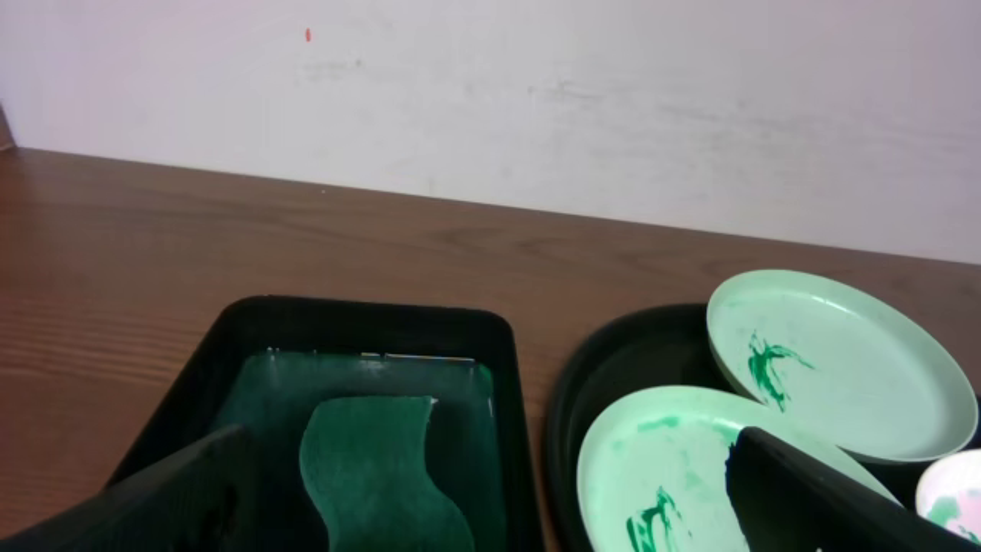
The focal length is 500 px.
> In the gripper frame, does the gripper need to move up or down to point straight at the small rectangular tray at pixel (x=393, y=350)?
Down.
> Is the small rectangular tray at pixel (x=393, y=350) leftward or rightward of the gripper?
Left.
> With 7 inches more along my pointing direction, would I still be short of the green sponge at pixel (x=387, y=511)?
No.
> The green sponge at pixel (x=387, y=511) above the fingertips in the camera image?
No.
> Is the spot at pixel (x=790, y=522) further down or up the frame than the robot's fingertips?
Down.
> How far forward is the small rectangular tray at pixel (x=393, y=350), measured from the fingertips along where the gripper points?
22.9 centimetres.
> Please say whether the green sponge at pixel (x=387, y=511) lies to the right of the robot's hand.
No.
